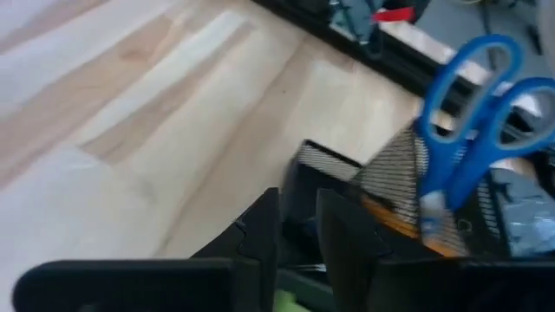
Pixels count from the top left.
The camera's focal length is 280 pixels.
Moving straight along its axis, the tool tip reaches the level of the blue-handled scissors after 57 mm.
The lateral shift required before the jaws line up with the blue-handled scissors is 96 mm right.
